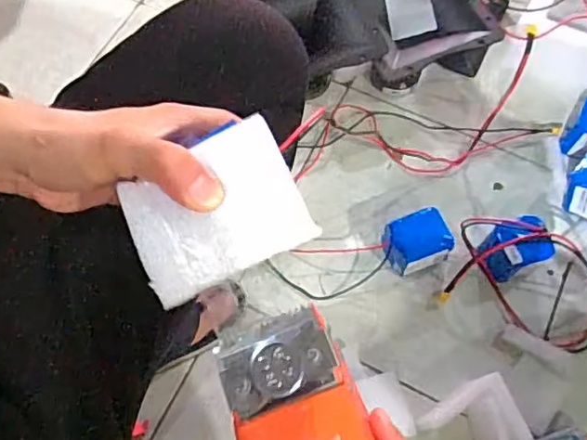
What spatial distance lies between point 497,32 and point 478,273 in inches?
13.22

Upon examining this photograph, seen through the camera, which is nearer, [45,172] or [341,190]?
[45,172]

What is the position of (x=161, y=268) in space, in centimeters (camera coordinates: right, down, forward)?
(-6.5, 2.4, 28.5)

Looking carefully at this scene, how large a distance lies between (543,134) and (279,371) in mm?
778

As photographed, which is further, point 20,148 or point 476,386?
point 476,386

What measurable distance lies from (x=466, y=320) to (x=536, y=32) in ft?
1.450

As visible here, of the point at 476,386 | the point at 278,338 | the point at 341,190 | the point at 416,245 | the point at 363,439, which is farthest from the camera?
the point at 341,190

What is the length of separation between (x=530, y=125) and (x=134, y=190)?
812mm

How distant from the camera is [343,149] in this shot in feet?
2.960

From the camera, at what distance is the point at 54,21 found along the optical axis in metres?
1.050

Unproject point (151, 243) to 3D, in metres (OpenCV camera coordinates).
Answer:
(-0.069, 0.012, 0.285)

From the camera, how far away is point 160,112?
347mm

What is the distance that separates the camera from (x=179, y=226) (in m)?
0.288

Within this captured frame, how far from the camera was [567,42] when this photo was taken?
0.894 m

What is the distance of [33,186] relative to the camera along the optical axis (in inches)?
12.54

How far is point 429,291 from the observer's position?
825 mm

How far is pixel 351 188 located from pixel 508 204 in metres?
0.232

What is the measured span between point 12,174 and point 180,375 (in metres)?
0.497

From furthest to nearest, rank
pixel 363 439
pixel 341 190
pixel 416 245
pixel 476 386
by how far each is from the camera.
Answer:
pixel 341 190 > pixel 416 245 > pixel 476 386 > pixel 363 439

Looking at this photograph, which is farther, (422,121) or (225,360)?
(422,121)

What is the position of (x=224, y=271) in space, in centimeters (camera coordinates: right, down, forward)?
(-3.5, 2.6, 29.2)

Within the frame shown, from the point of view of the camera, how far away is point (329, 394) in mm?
276

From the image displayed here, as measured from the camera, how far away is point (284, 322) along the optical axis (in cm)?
29.8
